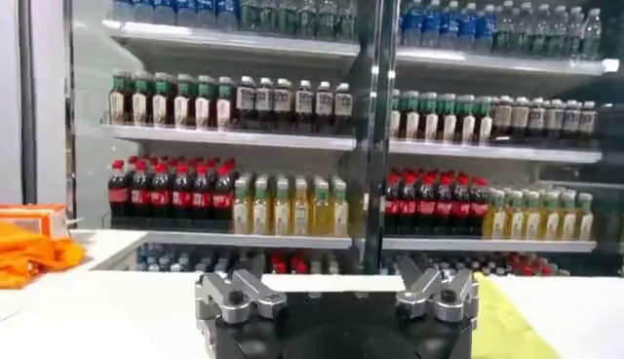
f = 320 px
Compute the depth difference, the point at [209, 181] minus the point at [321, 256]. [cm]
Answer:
-20 centimeters.
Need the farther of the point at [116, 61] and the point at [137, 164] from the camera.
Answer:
The point at [116, 61].
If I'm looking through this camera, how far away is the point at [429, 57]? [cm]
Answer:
122 centimeters.
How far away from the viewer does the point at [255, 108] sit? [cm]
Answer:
118 centimeters.
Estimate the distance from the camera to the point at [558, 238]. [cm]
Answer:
129 centimeters.
